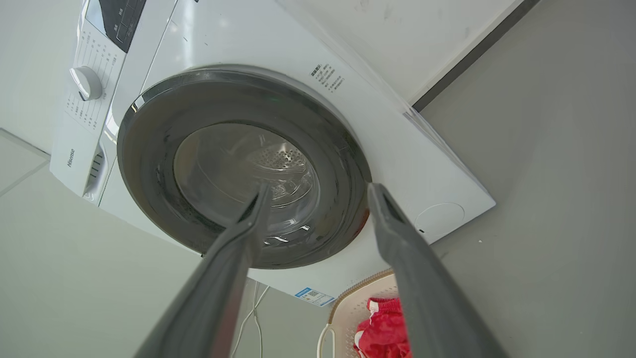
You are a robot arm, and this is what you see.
As for the point at <354, 193> and the point at <494, 26>, the farther away is the point at <494, 26>.
When the point at <172, 192> and the point at <294, 18> are compared by camera distance, the farther is the point at <172, 192>.
The point at <123, 89> lies at roughly 415 millimetres from the camera.
